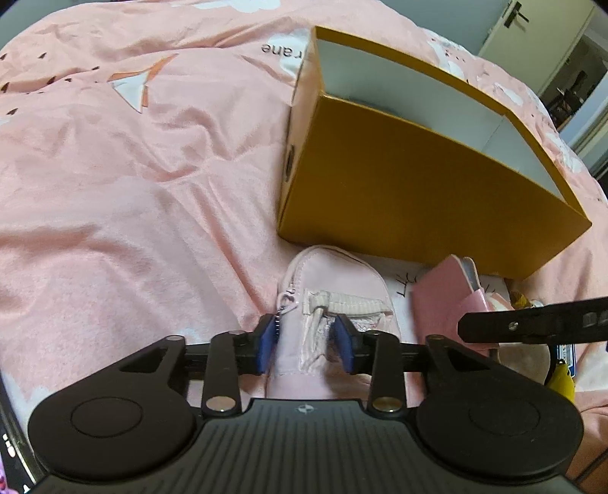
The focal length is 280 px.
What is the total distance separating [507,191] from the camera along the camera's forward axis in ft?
0.514

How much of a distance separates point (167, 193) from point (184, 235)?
0.098 feet

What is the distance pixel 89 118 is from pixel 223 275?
17.8 cm

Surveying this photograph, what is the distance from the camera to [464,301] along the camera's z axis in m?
0.154

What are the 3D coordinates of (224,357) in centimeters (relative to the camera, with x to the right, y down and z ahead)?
(-2.5, 3.2, 8.1)

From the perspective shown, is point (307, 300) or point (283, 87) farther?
point (283, 87)

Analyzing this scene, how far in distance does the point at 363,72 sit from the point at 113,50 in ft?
1.109

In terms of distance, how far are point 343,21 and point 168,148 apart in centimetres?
38.9

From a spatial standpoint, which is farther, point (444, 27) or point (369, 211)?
point (444, 27)

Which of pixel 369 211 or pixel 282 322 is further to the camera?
pixel 369 211

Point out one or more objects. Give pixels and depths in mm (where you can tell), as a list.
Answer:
- small pink pouch (334, 281): 177 mm
- door (531, 23)
- pink case (444, 296): 170 mm
- mustard cardboard box (418, 183): 161 mm

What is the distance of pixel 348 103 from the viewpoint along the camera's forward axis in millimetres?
123

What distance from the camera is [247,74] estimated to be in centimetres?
30.6

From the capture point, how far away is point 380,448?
0.045 metres

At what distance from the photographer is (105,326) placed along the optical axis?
0.268 feet

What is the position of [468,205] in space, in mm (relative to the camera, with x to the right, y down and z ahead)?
(114, -33, 173)

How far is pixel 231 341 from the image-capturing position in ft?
0.306

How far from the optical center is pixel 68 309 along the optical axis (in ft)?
0.254
